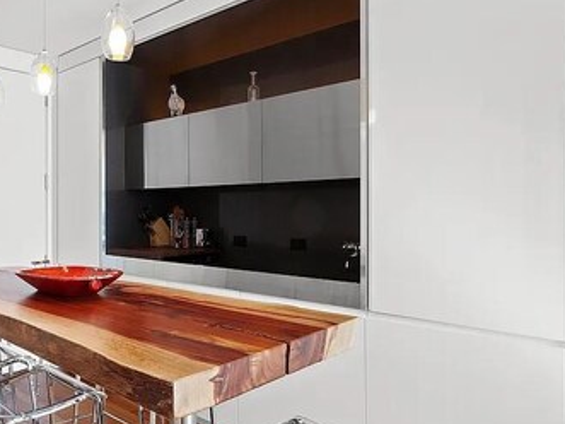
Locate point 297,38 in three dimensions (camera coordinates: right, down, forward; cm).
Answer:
(8, -105, 332)

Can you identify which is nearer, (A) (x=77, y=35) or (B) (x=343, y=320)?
(B) (x=343, y=320)

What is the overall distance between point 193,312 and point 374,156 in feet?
3.75

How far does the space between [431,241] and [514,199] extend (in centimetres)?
35

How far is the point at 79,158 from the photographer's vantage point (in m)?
4.03

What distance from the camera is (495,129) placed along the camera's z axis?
2102mm

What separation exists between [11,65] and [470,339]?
3.77 m

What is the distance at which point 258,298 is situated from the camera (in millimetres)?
2819

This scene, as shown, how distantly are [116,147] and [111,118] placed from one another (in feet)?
0.72

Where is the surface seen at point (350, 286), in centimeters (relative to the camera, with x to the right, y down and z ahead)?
(30, 34, 256)

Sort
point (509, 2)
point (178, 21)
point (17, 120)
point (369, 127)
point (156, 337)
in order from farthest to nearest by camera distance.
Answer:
point (17, 120)
point (178, 21)
point (369, 127)
point (509, 2)
point (156, 337)

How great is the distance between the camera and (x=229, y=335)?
1.41m

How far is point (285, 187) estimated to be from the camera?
3.36 m

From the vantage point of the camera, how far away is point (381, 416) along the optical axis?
2.37 metres

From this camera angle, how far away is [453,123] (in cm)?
220

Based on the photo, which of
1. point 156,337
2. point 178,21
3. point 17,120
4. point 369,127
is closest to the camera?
point 156,337

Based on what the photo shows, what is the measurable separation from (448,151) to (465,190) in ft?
0.55

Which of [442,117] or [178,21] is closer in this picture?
[442,117]

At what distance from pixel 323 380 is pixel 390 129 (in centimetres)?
118

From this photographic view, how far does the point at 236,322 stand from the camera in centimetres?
157

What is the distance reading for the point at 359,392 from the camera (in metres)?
2.45

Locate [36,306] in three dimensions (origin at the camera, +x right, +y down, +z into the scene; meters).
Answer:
(-0.81, 0.31, 1.68)

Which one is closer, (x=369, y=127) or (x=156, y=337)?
(x=156, y=337)
